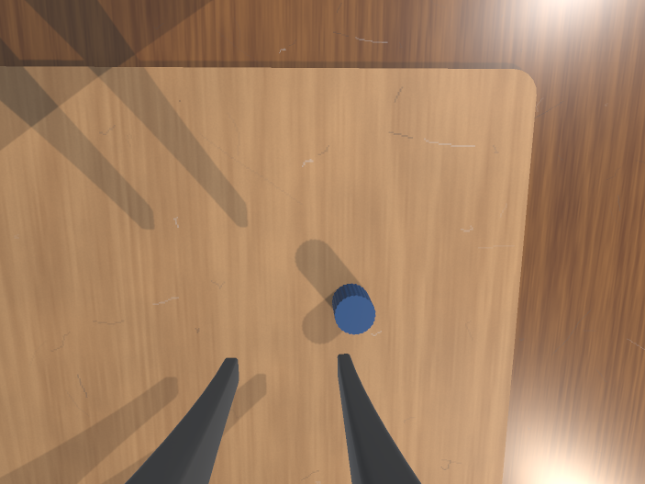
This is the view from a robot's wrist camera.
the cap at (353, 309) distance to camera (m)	0.18
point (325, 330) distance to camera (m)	0.20
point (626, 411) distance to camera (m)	0.22
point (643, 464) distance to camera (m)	0.23
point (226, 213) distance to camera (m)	0.19
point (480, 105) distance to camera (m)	0.19
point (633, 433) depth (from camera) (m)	0.22
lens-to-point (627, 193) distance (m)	0.20
